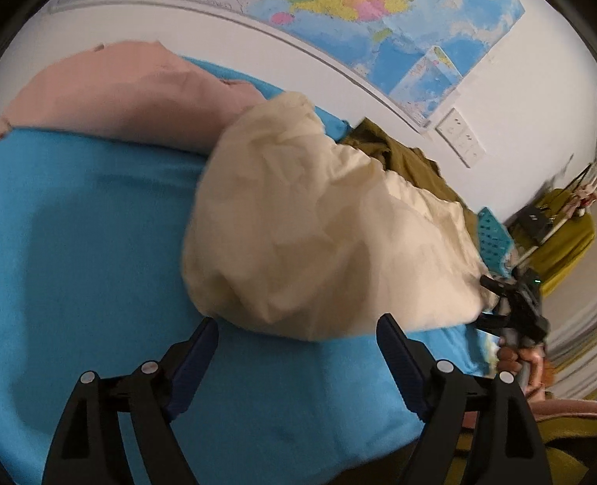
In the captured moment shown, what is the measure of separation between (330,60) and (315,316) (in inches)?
16.95

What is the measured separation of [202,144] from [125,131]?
7.4cm

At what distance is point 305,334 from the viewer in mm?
135

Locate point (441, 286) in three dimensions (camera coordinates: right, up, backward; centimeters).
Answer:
(14.7, -4.4, -21.3)

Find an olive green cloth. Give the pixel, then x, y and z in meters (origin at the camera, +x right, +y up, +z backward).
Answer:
[409, 159], at (0.213, 0.162, -0.410)

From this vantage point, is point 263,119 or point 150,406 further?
point 263,119

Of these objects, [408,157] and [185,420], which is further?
[408,157]

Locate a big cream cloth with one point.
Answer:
[316,229]

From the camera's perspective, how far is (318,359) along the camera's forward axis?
14.7cm

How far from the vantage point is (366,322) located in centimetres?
14.6

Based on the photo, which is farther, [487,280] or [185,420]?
[487,280]

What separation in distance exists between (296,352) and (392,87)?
501 mm

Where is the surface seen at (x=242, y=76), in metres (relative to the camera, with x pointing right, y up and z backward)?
(-0.096, 0.295, -0.341)

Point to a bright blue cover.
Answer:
(86, 229)

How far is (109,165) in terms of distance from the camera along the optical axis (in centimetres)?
13.5

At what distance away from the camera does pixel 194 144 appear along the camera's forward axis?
0.617 ft

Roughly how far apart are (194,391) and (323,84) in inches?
18.87

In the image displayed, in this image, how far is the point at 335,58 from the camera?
1.106 ft

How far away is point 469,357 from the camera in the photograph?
259 millimetres

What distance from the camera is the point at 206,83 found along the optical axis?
21.9 centimetres

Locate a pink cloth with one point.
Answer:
[113, 93]
